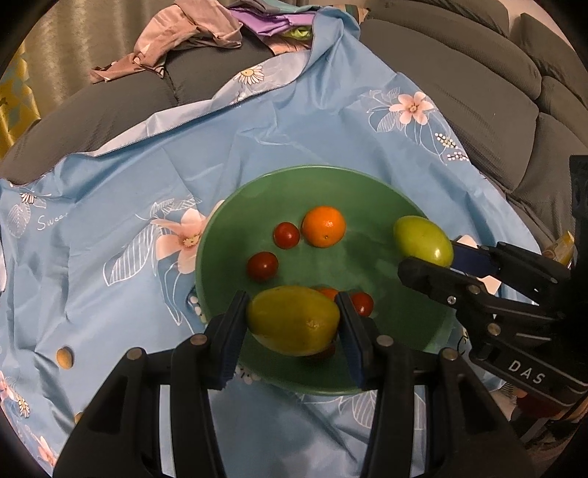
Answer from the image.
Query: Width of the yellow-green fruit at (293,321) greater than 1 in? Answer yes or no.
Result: Yes
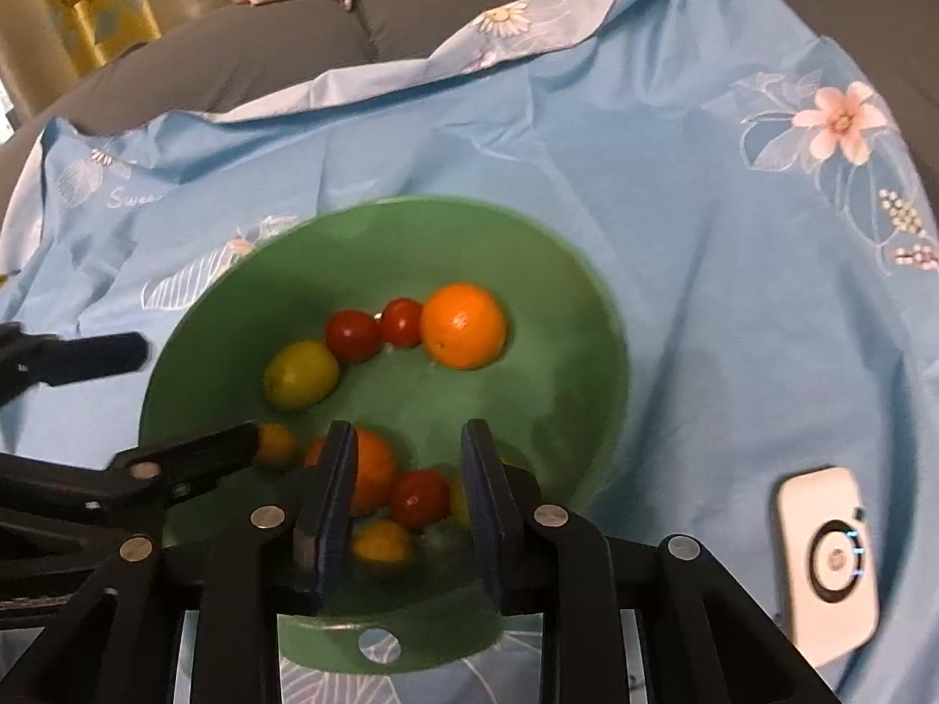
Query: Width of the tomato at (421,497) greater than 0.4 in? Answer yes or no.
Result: Yes
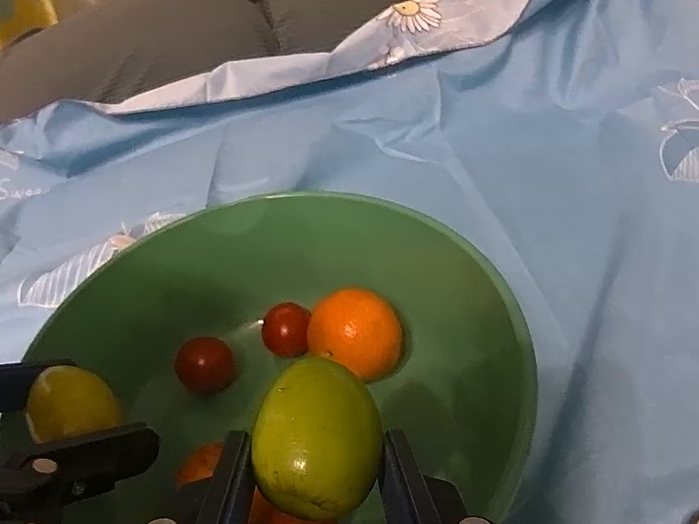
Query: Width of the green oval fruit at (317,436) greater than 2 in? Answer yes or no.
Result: No
